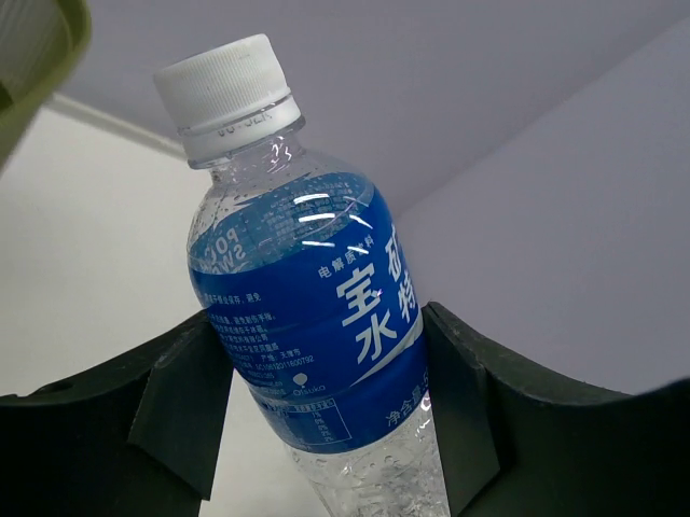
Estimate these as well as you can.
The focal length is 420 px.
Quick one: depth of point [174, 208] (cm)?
62 centimeters

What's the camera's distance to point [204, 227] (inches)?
4 inches

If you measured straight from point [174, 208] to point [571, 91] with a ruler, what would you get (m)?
0.76 meters

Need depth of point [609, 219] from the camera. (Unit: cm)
72 centimeters

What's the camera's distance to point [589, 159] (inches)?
30 inches

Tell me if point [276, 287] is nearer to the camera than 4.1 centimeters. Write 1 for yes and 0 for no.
0

